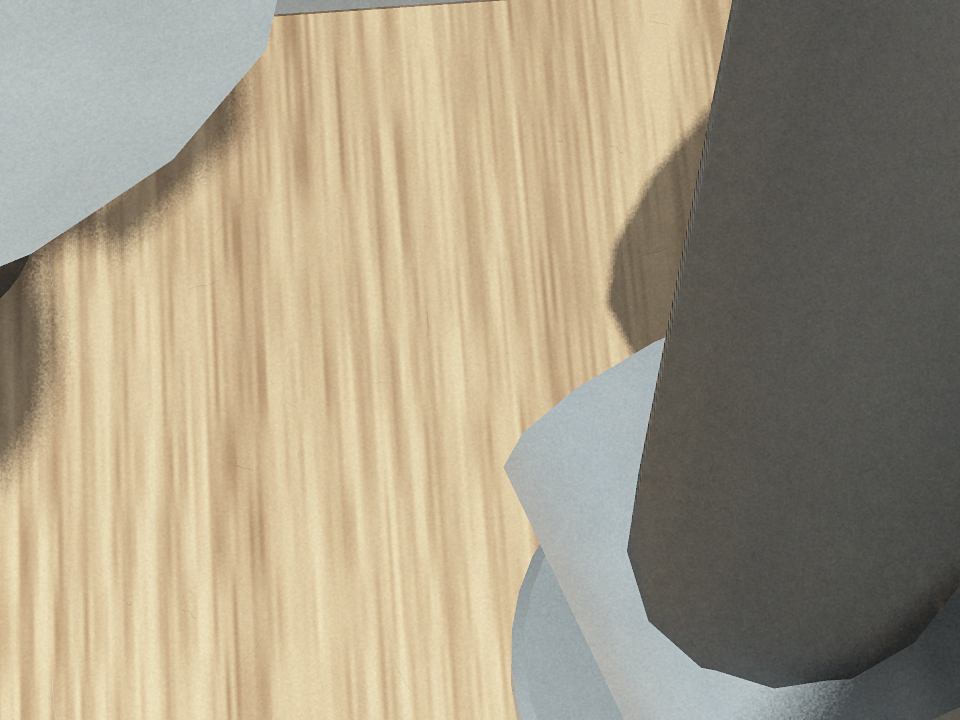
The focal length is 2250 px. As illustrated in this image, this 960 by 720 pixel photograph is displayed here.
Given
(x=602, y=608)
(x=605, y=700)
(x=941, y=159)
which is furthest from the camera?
(x=605, y=700)

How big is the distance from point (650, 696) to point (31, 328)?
0.300m

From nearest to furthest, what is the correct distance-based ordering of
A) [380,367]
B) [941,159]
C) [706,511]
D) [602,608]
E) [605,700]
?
[941,159] < [706,511] < [602,608] < [605,700] < [380,367]

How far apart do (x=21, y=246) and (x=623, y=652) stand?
32.3 cm

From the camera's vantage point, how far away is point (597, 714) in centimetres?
70.4

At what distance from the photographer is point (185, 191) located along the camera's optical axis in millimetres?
804

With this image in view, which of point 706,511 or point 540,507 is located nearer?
point 706,511

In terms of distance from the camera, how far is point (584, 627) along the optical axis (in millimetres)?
615

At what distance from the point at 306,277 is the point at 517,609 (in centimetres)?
15.0

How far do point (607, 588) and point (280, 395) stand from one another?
21.5 centimetres

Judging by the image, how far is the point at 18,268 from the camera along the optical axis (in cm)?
79.0

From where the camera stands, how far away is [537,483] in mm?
614

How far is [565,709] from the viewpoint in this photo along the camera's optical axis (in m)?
0.705

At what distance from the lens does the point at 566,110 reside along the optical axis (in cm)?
81.4

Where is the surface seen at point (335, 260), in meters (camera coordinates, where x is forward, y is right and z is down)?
(0.795, -0.051, -0.035)

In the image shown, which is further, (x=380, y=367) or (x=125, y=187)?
(x=380, y=367)

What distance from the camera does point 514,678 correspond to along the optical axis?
28.04 inches

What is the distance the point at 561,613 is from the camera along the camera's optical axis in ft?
2.347

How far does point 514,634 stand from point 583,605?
0.109 m

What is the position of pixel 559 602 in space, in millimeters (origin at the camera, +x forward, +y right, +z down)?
(717, 25, 77)

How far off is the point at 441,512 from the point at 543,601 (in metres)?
0.062

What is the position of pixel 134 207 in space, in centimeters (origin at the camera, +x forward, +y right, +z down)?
(80.2, -12.3, -5.4)
